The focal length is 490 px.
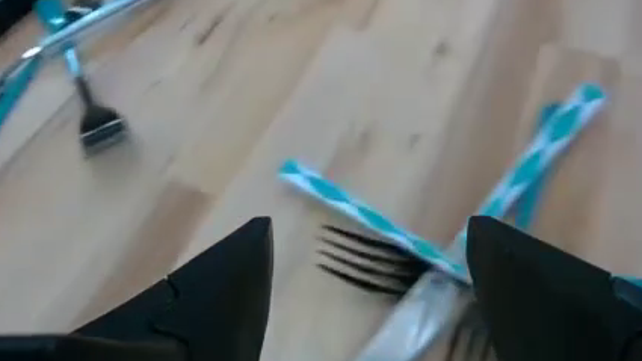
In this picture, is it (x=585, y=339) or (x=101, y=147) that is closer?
(x=585, y=339)

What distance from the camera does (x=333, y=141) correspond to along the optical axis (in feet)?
0.895

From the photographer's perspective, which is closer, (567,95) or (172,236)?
(172,236)

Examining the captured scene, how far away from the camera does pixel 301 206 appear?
9.91 inches

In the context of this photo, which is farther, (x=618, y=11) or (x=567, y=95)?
(x=618, y=11)

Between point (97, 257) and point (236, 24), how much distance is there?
0.181 metres

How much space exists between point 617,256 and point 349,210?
12.3 cm

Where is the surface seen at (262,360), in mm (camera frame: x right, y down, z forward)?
(-25, 76, 211)

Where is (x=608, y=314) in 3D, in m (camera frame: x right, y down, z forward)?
(0.037, 0.017, 0.064)

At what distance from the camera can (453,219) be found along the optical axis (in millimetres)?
239

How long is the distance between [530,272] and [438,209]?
165 millimetres

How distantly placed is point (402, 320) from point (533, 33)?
0.208 meters

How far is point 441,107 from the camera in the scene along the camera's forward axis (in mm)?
279

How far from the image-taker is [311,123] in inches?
11.08

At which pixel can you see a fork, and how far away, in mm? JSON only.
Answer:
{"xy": [367, 262], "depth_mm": 229}

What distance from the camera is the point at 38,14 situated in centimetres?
36.1

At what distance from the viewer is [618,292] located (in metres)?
0.070

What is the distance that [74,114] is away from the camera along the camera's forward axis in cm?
30.2
